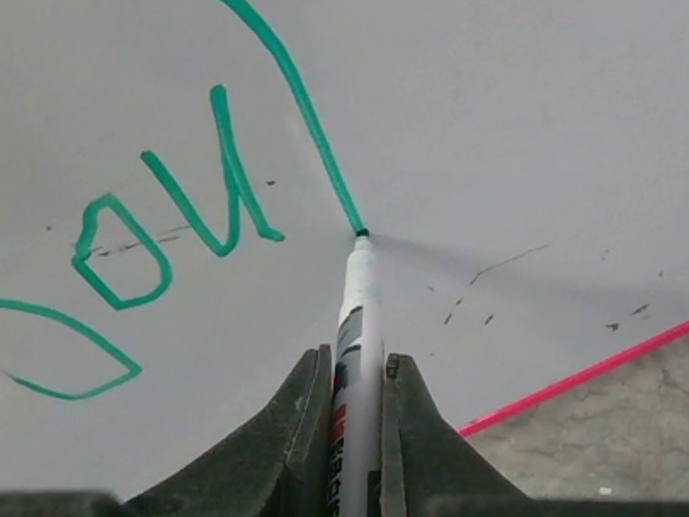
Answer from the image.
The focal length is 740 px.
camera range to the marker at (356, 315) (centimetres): 15.6
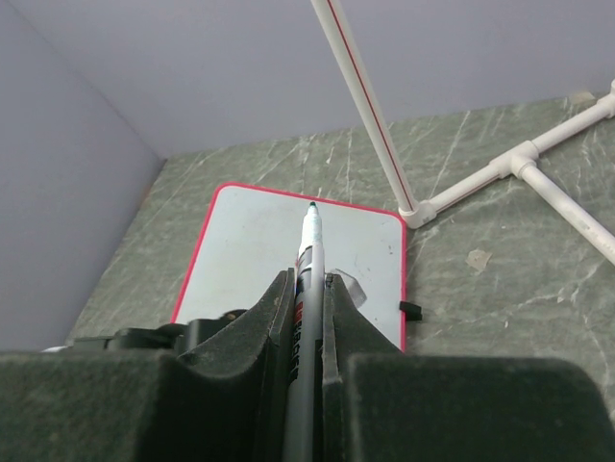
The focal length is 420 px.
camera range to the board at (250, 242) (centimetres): 60.3
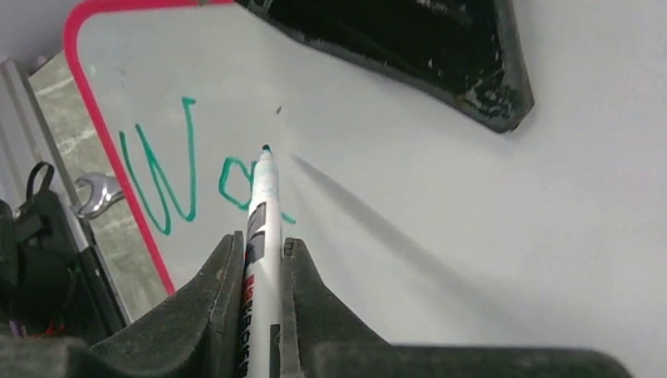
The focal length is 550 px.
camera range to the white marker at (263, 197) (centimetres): 15.5
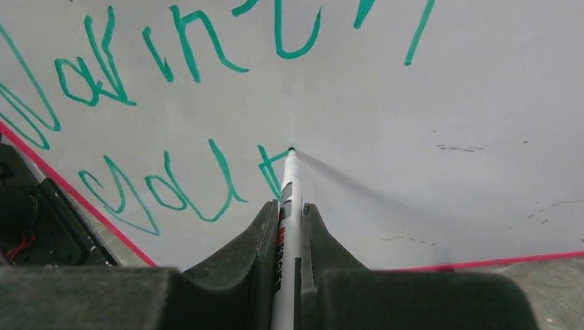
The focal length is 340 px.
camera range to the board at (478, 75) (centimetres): 15.3
